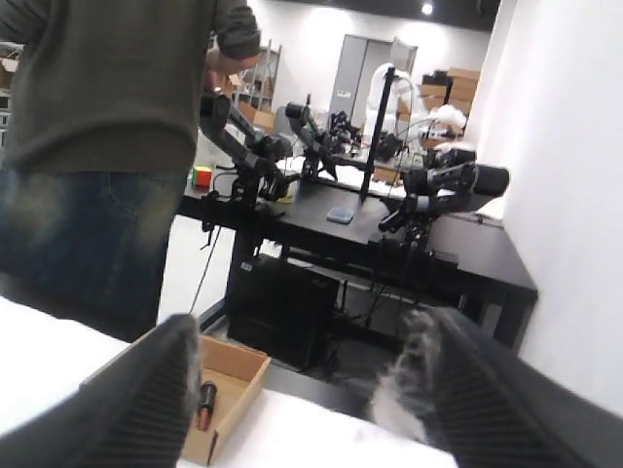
camera distance: the point at (465,84) less than the point at (488,16)? Answer: yep
What is the distance between the camera and the point at (324,321)? Answer: 6.7 feet
Which is farther out, the point at (23,280) or the point at (371,155)? Answer: the point at (371,155)
